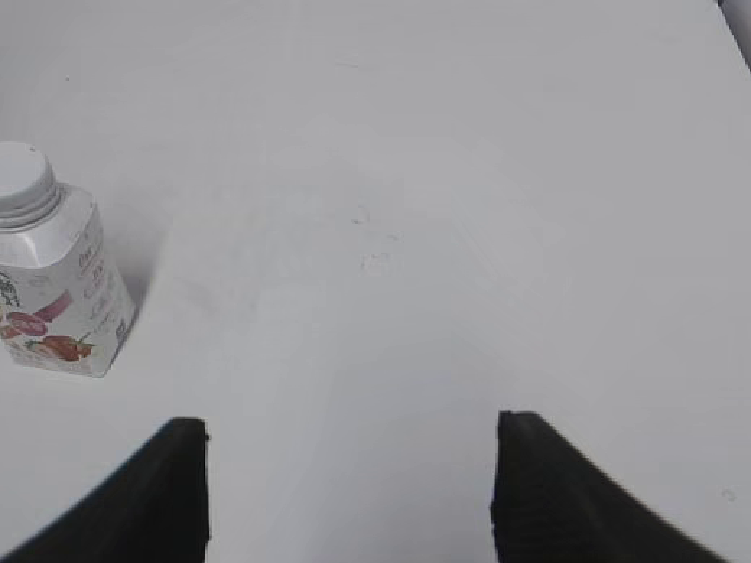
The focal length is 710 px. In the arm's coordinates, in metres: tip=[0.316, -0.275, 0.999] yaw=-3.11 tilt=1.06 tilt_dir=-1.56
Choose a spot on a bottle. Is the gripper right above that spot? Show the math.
Bottle: at (29, 244)
Where the gripper would land: below the picture
Error right in the picture ≈ -0.132 m
Error up in the picture ≈ 0.159 m
Picture right, in the arm's axes = (cos(yaw), sin(yaw)) = (cos(-3.11), sin(-3.11)) = (-1.000, -0.032)
Picture up, in the arm's axes = (-sin(yaw), cos(yaw)) = (0.032, -1.000)
Move = error right × picture right + error up × picture up = -0.132 × (-1.000, -0.032) + 0.159 × (0.032, -1.000) = (0.137, -0.155) m
Target = tip + move = (0.316, -0.275) + (0.137, -0.155) = (0.453, -0.430) m
Length of the move = √(0.137² + (-0.155)²) = 0.207 m
Lined up (within 0.02 m)? 0.207 ≥ 0.02, so no
